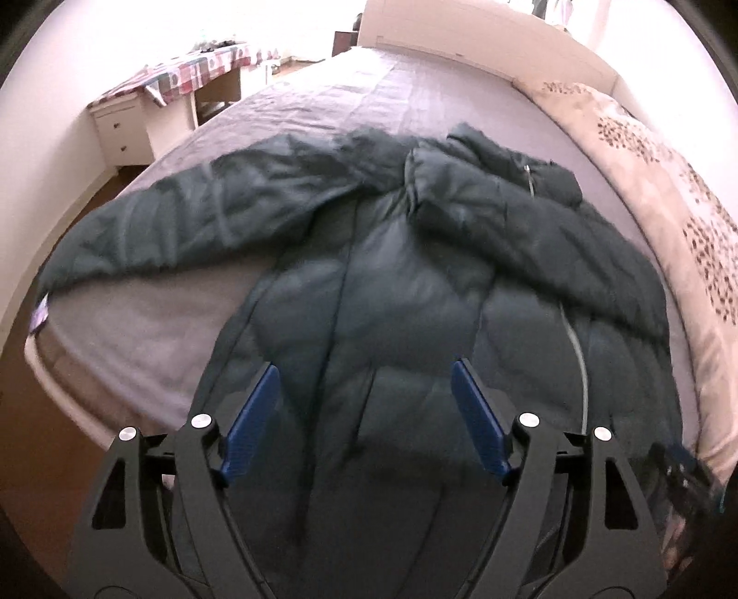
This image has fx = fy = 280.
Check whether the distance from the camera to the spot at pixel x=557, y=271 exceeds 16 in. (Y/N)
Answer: N.
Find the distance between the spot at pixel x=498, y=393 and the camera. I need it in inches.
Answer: 3.3 in.
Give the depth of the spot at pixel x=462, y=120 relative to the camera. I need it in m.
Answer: 0.547 m.
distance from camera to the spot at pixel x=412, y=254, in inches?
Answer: 9.1 in.
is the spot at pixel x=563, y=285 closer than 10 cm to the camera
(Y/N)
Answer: N.
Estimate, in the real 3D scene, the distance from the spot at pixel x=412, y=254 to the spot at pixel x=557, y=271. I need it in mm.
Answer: 144 mm.
